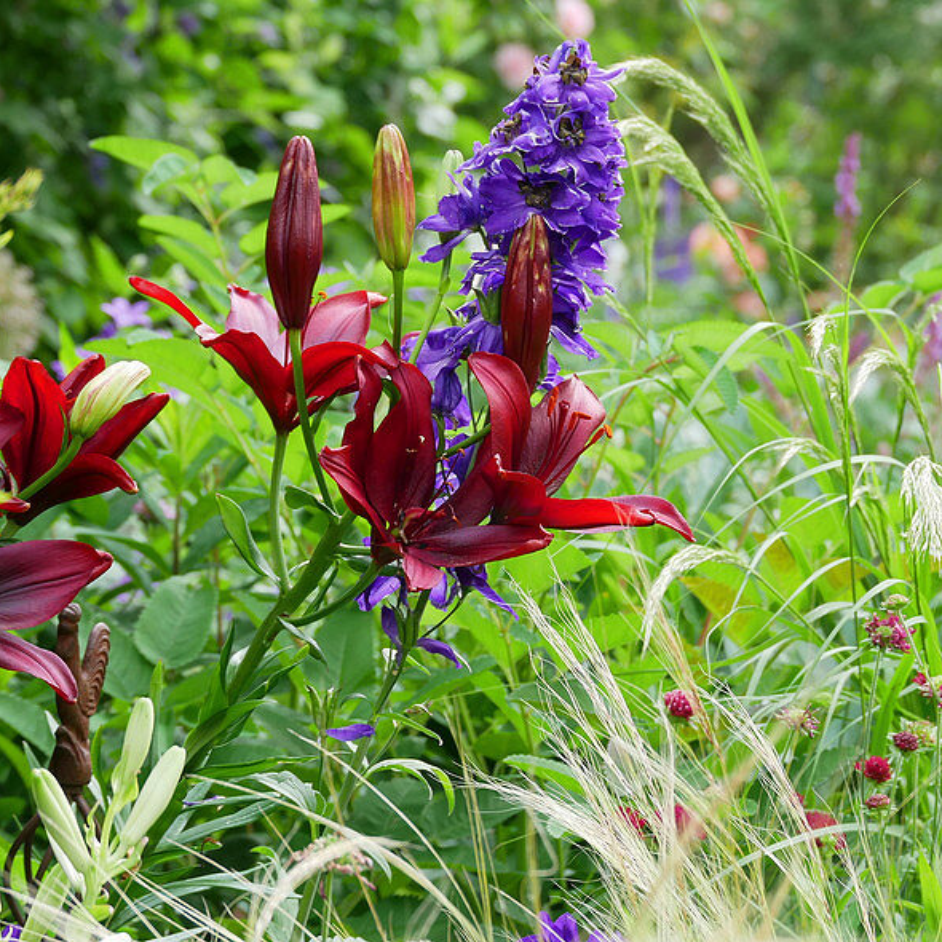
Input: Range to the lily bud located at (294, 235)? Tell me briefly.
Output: Close to 36.4 inches.
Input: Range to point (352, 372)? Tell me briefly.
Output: Close to 37.1 inches.
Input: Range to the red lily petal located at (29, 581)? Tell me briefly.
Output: Close to 35.8 inches.
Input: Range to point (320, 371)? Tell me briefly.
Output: Close to 36.8 inches.
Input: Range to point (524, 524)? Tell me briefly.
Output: Close to 36.3 inches.
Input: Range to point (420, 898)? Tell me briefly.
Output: Close to 46.4 inches.
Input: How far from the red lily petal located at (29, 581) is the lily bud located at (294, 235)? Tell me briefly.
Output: Straight line: 7.7 inches.
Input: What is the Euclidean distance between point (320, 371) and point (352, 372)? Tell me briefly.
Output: My estimate is 0.7 inches.
